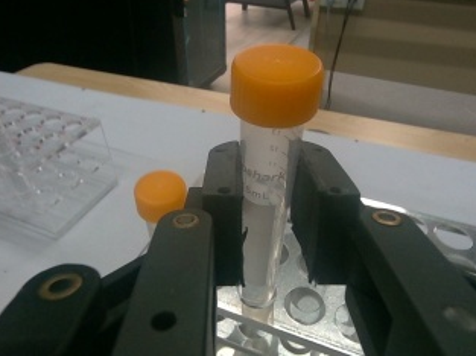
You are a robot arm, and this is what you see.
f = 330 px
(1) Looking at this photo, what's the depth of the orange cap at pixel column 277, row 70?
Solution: I'd say 2.5 inches.
